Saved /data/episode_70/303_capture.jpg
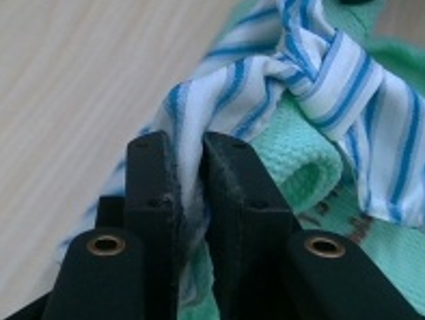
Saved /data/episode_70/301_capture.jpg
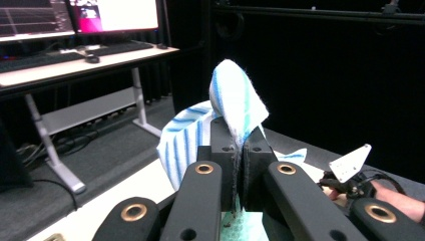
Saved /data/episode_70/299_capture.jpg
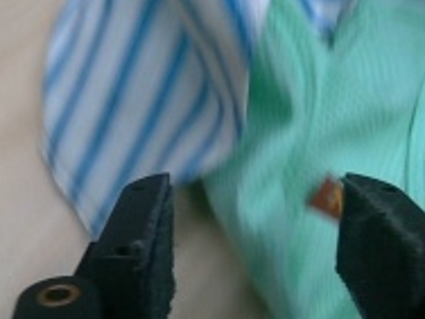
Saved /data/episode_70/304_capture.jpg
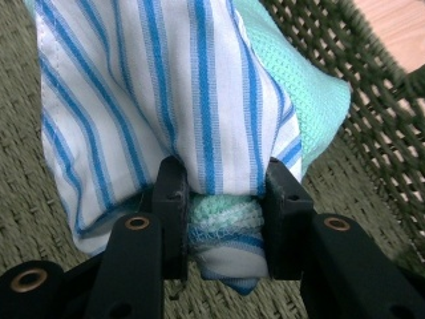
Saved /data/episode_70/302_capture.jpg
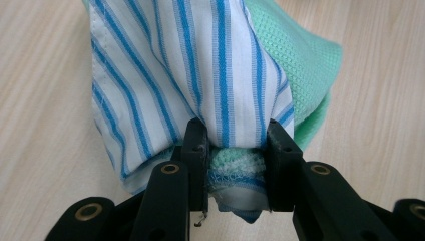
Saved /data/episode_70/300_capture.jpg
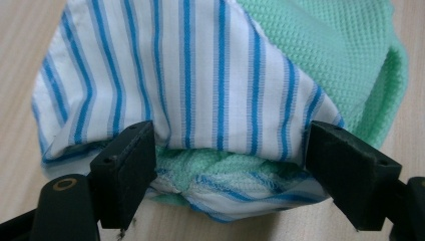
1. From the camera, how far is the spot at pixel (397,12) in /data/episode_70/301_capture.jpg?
0.995 m
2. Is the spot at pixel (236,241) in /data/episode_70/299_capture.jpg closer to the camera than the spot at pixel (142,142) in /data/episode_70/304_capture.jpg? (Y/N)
N
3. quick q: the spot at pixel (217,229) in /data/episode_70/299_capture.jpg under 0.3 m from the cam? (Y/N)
Y
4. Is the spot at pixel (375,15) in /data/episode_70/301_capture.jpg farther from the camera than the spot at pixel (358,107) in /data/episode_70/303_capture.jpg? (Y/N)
Y
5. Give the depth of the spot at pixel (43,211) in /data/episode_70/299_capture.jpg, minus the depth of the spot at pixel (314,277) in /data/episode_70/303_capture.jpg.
0.091 m
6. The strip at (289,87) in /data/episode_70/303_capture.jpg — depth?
0.116 m
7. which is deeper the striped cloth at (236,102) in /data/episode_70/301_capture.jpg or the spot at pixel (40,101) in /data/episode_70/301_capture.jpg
the spot at pixel (40,101) in /data/episode_70/301_capture.jpg
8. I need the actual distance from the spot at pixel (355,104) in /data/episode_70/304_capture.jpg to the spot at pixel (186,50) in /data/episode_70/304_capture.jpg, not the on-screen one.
0.151 m
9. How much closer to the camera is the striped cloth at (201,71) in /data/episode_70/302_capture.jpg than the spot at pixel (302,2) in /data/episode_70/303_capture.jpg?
0.060 m
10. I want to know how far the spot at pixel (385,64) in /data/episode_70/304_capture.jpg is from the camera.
0.158 m
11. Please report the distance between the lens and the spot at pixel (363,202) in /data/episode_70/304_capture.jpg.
0.209 m
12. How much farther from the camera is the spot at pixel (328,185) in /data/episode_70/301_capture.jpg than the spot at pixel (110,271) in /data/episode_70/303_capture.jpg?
0.429 m
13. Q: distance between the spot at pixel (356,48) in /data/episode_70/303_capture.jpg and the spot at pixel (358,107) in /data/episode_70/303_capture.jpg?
0.014 m
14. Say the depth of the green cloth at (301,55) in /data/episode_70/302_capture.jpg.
0.101 m
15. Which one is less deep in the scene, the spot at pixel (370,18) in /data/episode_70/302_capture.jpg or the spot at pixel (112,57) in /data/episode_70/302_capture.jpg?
the spot at pixel (112,57) in /data/episode_70/302_capture.jpg
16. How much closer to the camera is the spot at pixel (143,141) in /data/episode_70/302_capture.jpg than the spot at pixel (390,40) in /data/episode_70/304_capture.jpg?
0.152 m
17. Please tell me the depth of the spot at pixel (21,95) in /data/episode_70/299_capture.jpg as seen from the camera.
0.177 m
